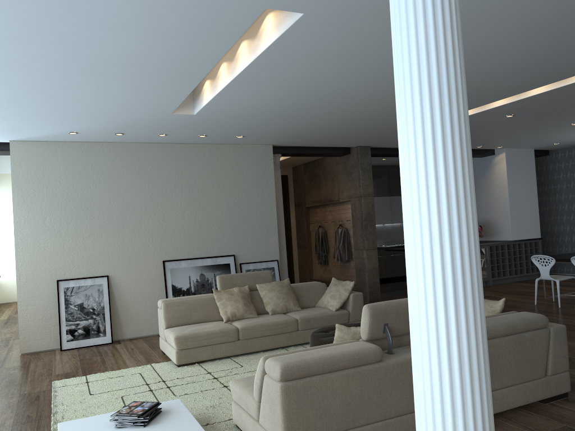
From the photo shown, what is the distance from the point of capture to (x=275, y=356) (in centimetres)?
327

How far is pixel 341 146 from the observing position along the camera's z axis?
9418 mm

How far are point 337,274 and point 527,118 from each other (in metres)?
4.77

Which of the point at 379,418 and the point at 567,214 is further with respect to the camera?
the point at 567,214

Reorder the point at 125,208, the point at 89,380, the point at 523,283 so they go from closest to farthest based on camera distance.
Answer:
the point at 89,380 → the point at 125,208 → the point at 523,283

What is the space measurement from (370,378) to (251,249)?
5.35 meters

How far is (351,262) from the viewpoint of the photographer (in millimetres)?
10069

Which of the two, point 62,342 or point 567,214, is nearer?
point 62,342

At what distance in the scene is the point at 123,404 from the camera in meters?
4.50

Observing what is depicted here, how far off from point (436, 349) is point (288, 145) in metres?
7.97

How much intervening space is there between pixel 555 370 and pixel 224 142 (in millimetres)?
5806

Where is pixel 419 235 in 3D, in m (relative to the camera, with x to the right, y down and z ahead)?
(0.30, 0.04, 1.12)

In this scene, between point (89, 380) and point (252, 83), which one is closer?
point (252, 83)

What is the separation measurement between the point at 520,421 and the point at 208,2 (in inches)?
144

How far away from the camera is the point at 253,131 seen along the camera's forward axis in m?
7.41

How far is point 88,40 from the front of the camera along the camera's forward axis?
3694mm

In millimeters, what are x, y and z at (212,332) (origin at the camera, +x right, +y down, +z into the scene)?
(-877, 1369, 5824)

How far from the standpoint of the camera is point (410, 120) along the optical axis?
1134mm

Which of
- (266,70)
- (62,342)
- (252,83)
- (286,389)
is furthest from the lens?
(62,342)

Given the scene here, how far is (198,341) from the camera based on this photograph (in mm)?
5739

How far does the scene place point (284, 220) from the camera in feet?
39.5

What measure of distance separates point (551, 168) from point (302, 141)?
280 inches

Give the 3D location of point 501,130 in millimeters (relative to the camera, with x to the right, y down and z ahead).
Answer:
(3761, -1493, 8742)
